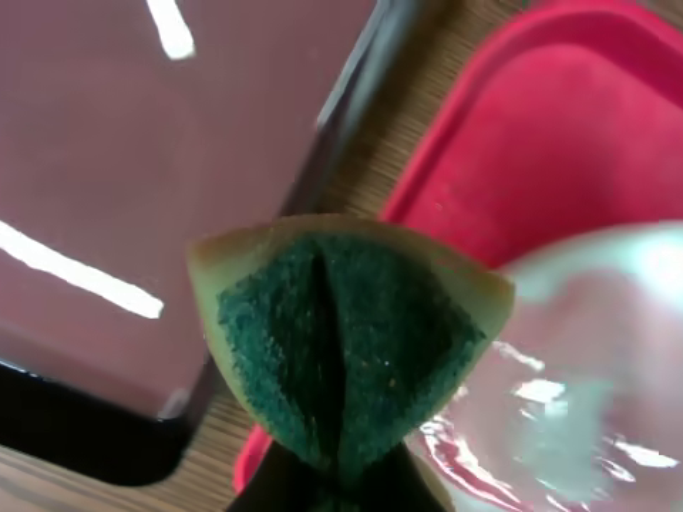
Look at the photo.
Q1. Judging by depth only, is pixel (13,462) nearer to the viewer than the sponge at (347,349)?
A) No
B) Yes
A1. A

Q2. camera to pixel (601,354) distance pls
A) 11.8 in
B) 7.6 in
C) 4.9 in
D) 3.2 in
A2. B

Q3. From this vantage point, how far off is pixel (410,94)?
A) 7.5 in
B) 1.5 in
C) 2.6 in
D) 4.4 in
A3. A

Q4. How much distance separates the camera from pixel (490,120)?
A) 4.4 in
B) 13.1 in
C) 7.6 in
D) 22.7 in
A4. C

Q5. How far into the scene is pixel (650,125), counting from the camera?
A) 4.1 in
B) 7.6 in
A5. B

